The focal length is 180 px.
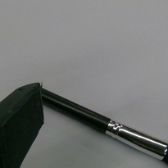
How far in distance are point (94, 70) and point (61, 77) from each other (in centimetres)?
3.4

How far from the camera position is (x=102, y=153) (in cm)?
13.5

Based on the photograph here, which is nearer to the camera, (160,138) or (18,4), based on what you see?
(160,138)

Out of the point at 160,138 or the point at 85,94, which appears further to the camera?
the point at 85,94

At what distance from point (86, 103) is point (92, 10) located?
0.462ft

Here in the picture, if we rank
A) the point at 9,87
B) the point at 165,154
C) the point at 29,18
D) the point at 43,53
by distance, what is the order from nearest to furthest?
the point at 165,154 < the point at 9,87 < the point at 43,53 < the point at 29,18

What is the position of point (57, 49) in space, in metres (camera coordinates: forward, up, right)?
(0.198, 0.038, -0.028)

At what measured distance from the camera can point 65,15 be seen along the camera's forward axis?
232 millimetres

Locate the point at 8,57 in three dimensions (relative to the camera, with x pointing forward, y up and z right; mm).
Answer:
(192, 28, -78)

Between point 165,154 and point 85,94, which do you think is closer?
point 165,154

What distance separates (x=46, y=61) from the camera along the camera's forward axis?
0.189m

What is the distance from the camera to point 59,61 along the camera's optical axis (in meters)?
0.188

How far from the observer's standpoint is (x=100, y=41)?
0.204 m

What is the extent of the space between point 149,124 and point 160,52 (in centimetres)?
9.0

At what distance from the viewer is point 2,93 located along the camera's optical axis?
168 millimetres

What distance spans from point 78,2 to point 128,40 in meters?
0.096

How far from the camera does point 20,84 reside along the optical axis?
0.566 feet

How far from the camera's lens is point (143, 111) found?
154 millimetres

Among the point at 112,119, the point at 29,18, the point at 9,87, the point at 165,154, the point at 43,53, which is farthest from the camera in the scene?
the point at 29,18

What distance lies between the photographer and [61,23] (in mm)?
223

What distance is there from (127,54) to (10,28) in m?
0.142

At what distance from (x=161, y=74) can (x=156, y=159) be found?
0.273ft

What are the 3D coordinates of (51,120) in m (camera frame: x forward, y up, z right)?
(0.151, -0.031, -0.027)
